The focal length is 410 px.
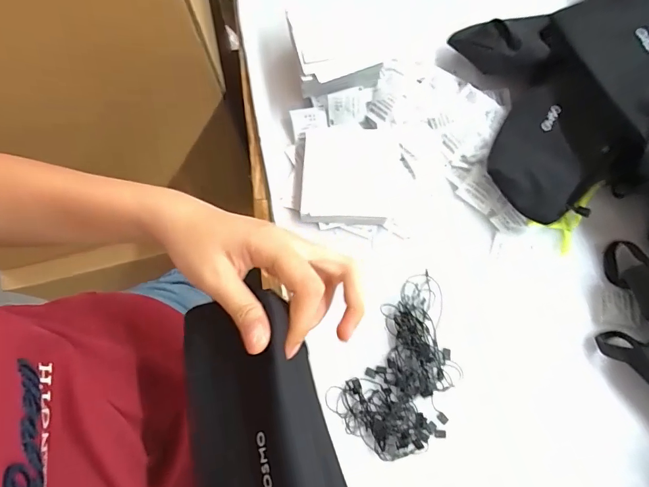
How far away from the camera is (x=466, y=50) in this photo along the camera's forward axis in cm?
47.0

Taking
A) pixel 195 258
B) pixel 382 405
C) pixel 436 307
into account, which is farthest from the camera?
pixel 436 307

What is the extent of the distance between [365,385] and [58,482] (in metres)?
0.24

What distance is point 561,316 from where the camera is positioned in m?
0.40

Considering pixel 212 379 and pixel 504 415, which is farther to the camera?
pixel 504 415

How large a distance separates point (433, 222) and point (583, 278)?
158mm

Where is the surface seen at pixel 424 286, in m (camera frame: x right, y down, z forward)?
(0.100, 0.043, 0.407)

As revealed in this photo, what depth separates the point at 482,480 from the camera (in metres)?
0.36

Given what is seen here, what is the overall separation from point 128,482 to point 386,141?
382 mm

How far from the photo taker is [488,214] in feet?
1.44

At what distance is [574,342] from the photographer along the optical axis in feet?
1.30

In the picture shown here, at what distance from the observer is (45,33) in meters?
0.40

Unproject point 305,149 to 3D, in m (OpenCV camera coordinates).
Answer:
(-0.021, -0.106, 0.457)

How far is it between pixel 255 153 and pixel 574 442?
0.44 m

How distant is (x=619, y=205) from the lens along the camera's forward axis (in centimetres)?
43.9

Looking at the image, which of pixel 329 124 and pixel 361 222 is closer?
pixel 361 222

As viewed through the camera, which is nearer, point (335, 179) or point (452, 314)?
point (452, 314)

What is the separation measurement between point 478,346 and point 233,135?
891 millimetres

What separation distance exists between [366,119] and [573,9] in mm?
246

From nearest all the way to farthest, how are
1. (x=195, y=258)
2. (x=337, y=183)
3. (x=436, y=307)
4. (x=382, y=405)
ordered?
(x=195, y=258) → (x=382, y=405) → (x=436, y=307) → (x=337, y=183)

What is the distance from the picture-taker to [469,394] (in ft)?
1.25

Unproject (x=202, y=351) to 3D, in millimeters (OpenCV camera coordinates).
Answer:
(-77, 69, 258)

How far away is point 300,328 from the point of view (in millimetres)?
230
